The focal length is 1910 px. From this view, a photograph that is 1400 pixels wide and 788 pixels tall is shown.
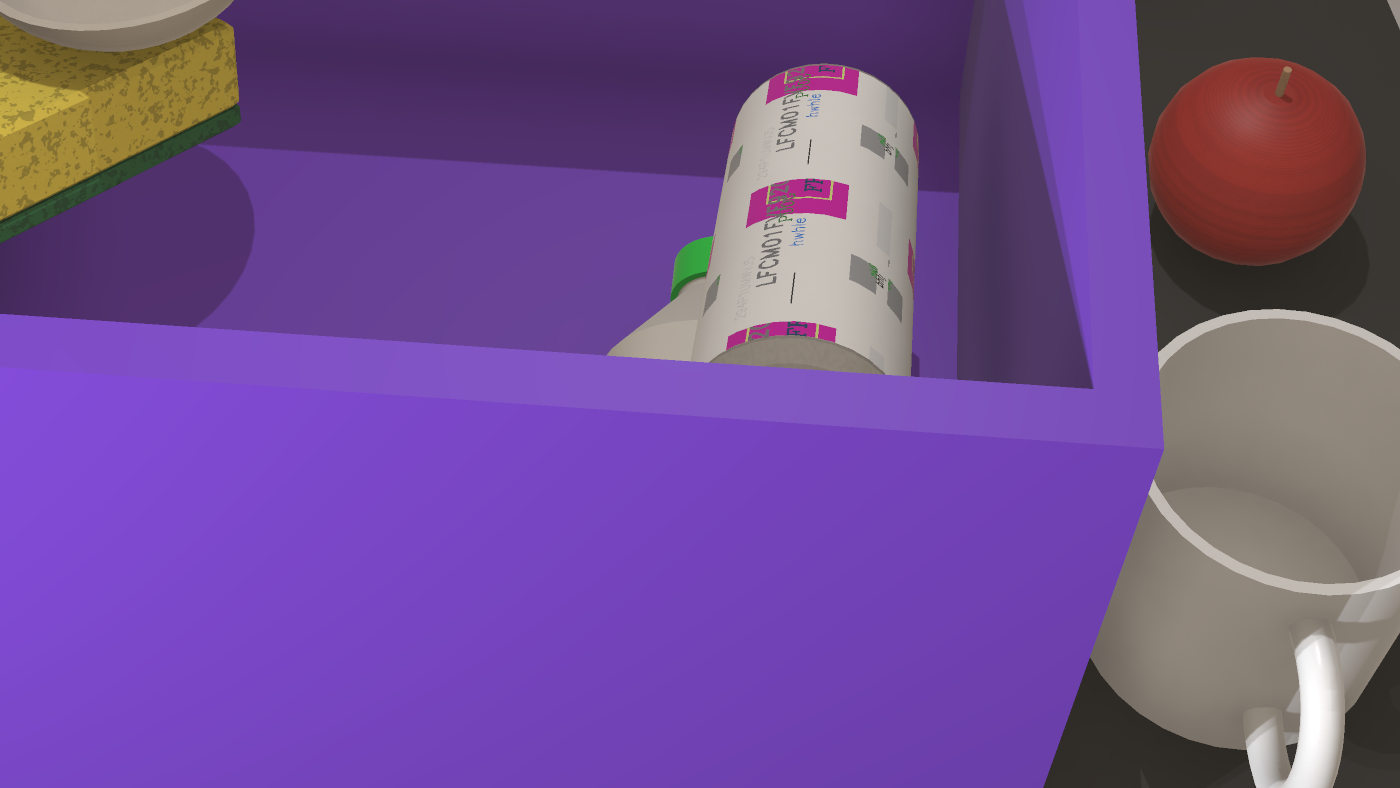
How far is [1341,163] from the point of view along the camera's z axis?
568 millimetres

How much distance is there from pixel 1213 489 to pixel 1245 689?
8.6cm

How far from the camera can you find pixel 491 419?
315mm

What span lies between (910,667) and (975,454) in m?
0.08

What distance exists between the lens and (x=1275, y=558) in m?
0.54

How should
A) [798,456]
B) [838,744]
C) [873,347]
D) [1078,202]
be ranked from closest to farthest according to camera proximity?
1. [798,456]
2. [1078,202]
3. [838,744]
4. [873,347]

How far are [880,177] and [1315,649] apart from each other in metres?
0.16

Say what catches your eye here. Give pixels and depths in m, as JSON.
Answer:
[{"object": "mug", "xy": [1277, 504], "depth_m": 0.553}]

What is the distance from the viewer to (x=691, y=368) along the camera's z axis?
1.032ft

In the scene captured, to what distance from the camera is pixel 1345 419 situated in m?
0.51

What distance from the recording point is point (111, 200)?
24.48 inches

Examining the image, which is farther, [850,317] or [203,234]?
[203,234]

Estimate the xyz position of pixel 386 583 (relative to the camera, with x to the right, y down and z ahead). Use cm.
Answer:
(-6.0, 3.6, 36.4)

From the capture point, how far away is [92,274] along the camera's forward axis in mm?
604

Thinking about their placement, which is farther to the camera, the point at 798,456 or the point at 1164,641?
the point at 1164,641

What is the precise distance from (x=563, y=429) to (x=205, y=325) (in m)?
0.31

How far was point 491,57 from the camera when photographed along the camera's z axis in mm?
654

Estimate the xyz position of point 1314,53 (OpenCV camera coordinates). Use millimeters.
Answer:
(214, -119, 664)
